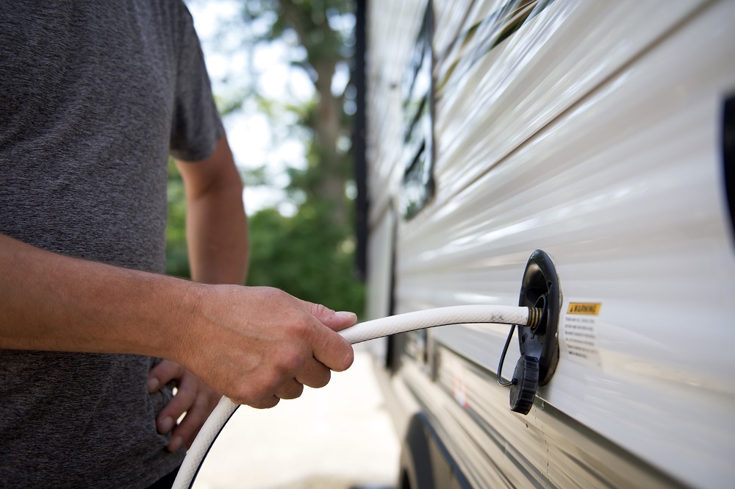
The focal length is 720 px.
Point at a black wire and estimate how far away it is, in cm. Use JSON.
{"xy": [503, 359], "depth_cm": 68.6}
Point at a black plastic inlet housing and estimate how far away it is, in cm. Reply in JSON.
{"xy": [539, 334], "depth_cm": 63.5}
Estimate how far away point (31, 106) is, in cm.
72.6
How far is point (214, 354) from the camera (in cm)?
64.3
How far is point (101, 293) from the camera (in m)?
0.647
